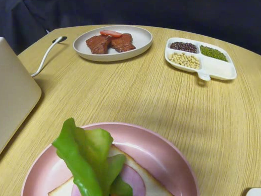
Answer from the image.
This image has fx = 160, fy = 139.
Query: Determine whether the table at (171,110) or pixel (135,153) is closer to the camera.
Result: Pixel (135,153)
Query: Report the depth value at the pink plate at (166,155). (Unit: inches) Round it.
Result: 7 inches
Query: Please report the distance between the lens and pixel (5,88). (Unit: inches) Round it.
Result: 8 inches
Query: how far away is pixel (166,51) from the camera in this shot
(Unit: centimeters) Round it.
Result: 35 centimeters
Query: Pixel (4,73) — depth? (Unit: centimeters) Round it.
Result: 19 centimeters
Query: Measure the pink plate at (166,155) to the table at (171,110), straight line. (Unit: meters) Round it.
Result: 0.10 meters
